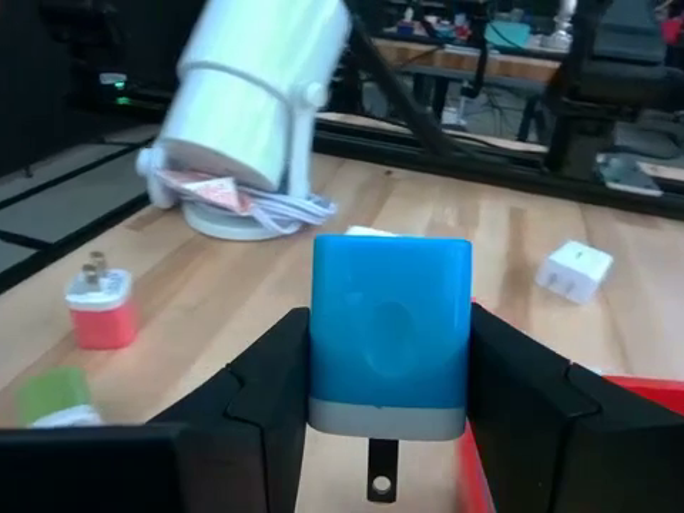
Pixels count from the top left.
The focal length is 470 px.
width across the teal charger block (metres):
0.030
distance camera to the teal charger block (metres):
0.089
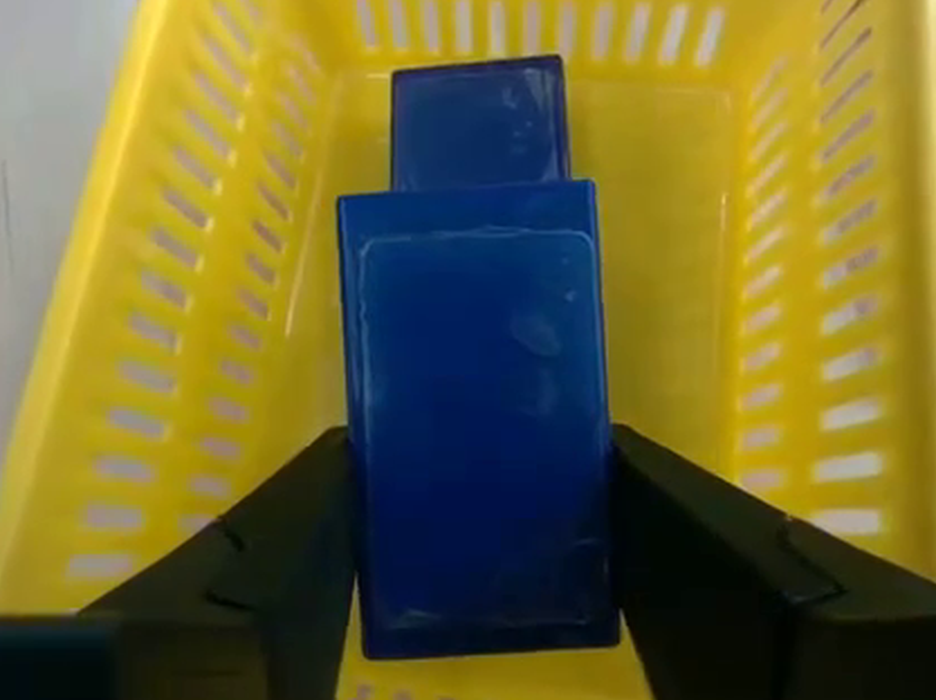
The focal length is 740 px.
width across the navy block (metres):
0.033
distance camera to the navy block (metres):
0.092
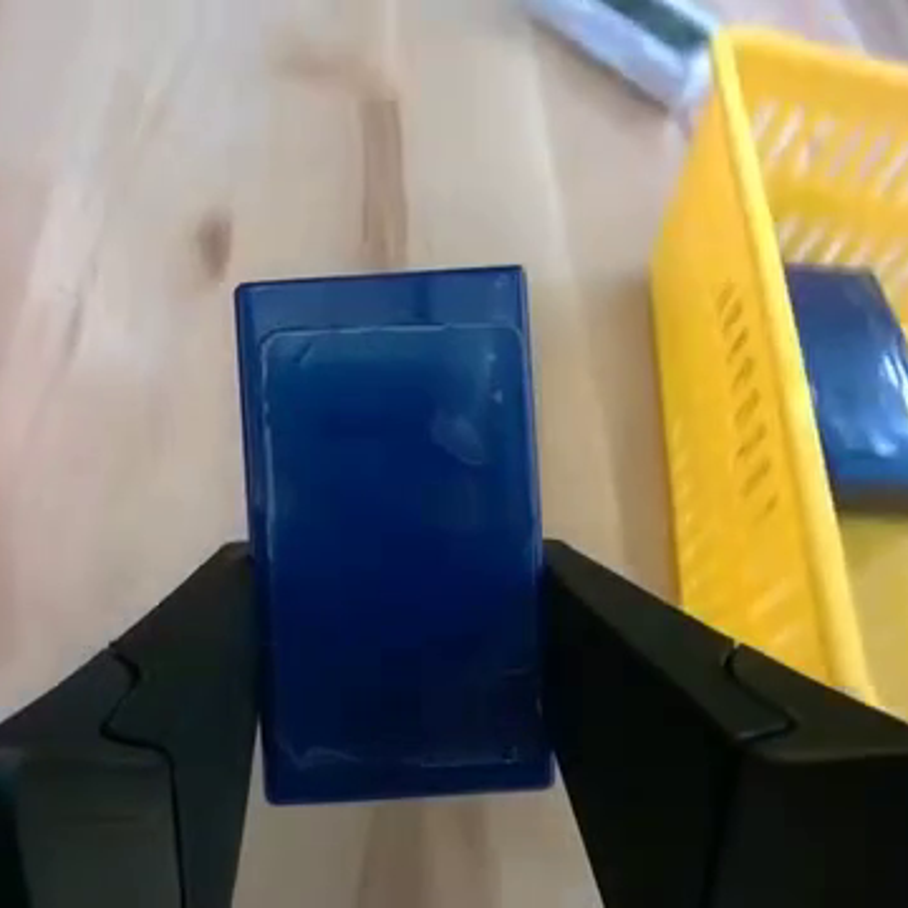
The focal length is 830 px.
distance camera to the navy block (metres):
0.093
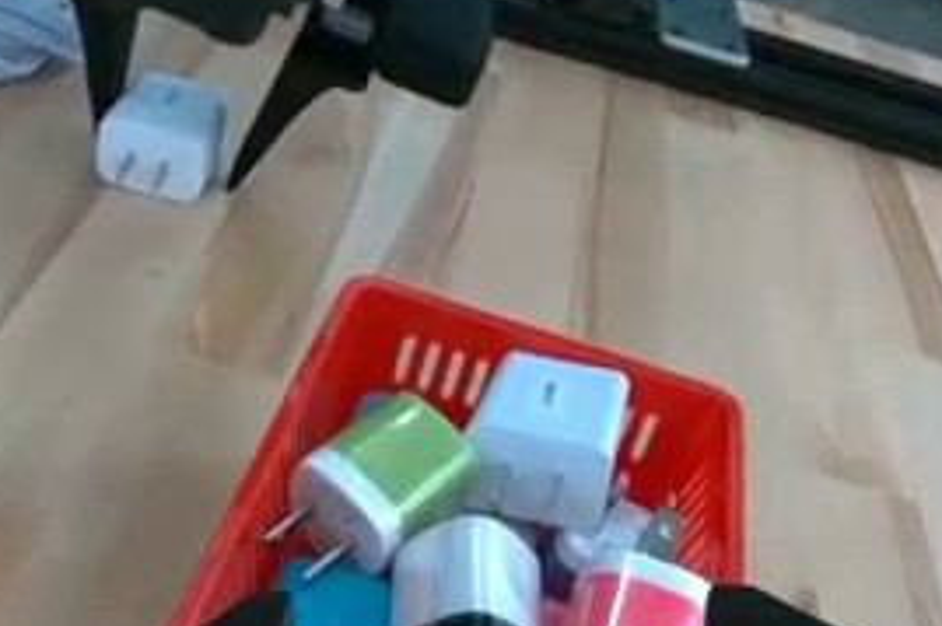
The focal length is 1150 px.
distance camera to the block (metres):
0.412
